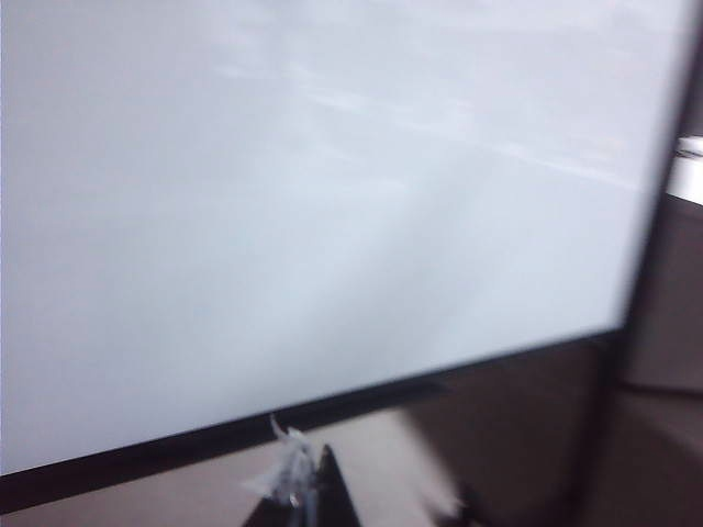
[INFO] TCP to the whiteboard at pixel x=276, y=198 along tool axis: 32.3 cm
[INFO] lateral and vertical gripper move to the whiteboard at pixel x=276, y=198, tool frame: 6.4 cm left; 7.2 cm down
